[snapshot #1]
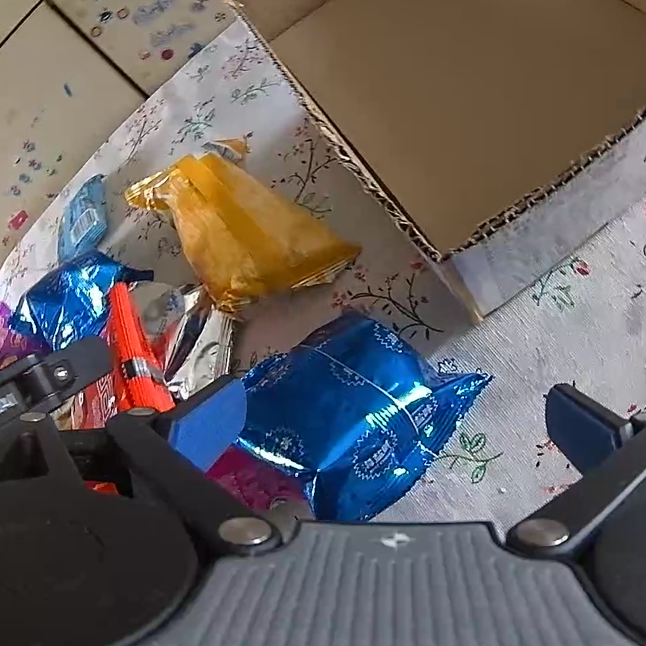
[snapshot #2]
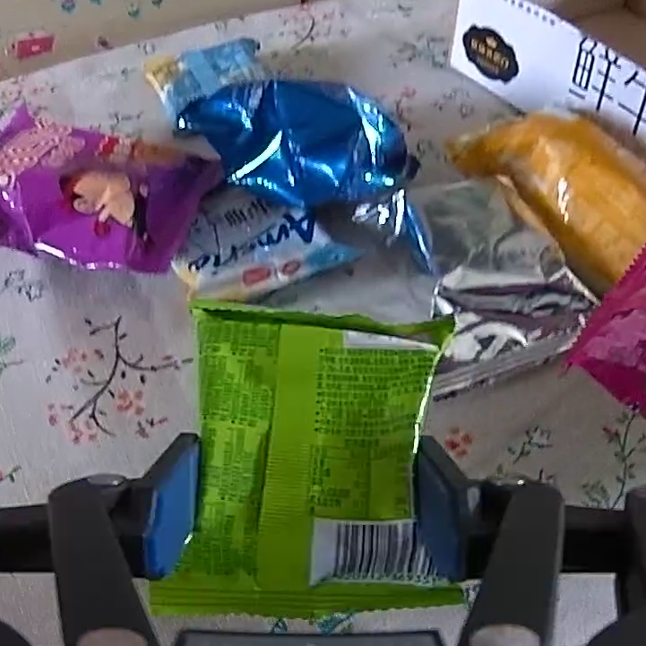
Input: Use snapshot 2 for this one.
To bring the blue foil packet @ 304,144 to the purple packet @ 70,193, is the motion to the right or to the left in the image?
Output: left
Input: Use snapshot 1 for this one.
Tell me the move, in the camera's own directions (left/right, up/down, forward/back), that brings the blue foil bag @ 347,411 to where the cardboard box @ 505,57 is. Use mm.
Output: right: 80 millimeters; up: 172 millimeters; forward: 100 millimeters
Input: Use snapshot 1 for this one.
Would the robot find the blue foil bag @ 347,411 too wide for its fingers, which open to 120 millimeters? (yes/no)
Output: no
